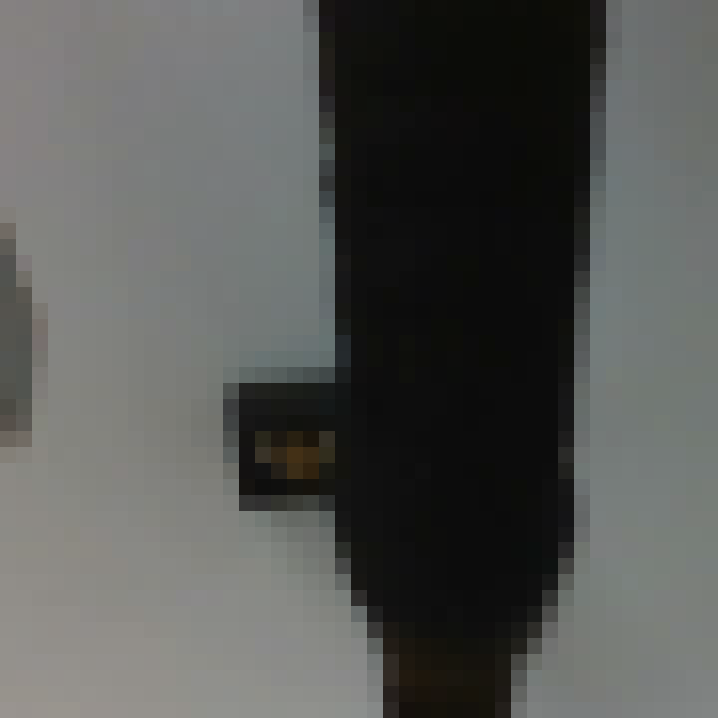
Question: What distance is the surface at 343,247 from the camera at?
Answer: The camera is 0.188 meters from the surface at 343,247.

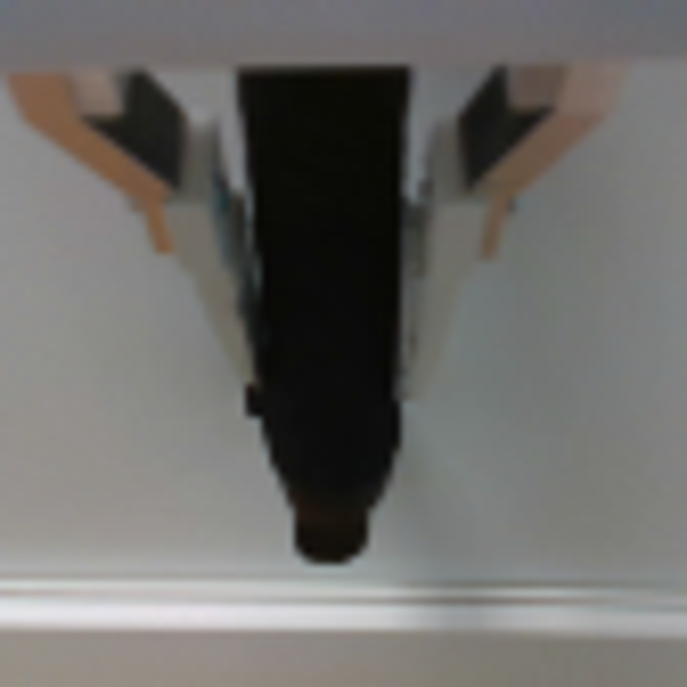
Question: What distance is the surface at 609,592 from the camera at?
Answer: The camera is 0.339 meters from the surface at 609,592.

